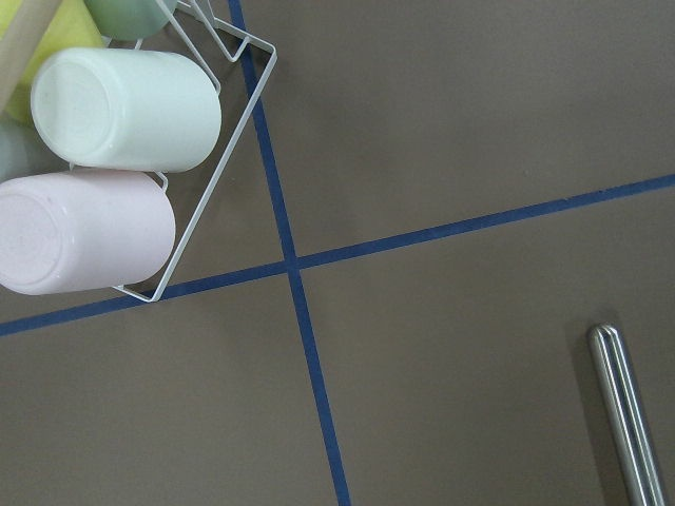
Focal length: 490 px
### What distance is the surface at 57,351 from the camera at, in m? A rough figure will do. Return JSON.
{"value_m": 0.38}

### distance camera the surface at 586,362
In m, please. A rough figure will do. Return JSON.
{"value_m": 0.40}

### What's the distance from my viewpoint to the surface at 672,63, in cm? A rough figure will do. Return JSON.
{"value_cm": 42}

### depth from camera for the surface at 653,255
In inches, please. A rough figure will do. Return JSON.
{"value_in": 16}

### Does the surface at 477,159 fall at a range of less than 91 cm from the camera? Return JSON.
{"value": true}

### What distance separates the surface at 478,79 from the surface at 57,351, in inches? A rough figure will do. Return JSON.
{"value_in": 16}

